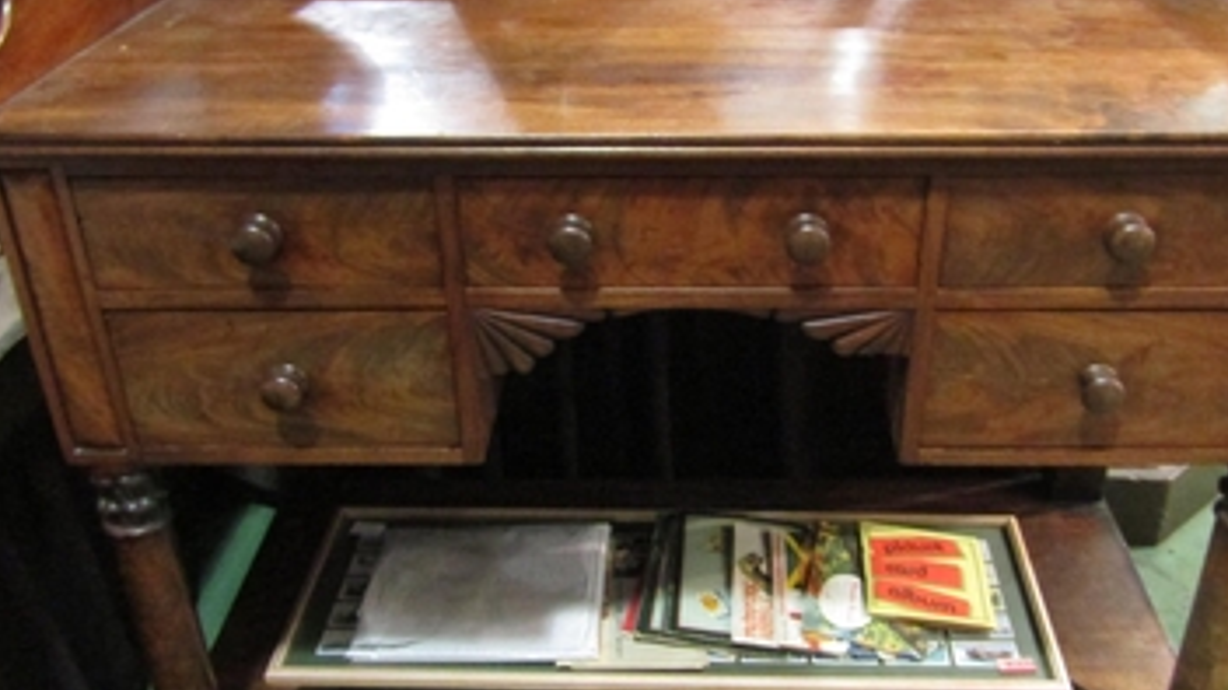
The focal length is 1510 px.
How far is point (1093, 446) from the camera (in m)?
1.19
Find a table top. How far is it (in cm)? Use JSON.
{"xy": [704, 26], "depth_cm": 127.0}
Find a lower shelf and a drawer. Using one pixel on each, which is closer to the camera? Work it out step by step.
Lower shelf: at (1054, 555), depth ≈ 164.5 cm
Drawer: at (690, 232), depth ≈ 111.3 cm
Comparison: 111.3 < 164.5
Answer: drawer
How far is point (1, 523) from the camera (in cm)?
141.1
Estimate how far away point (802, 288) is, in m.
1.14
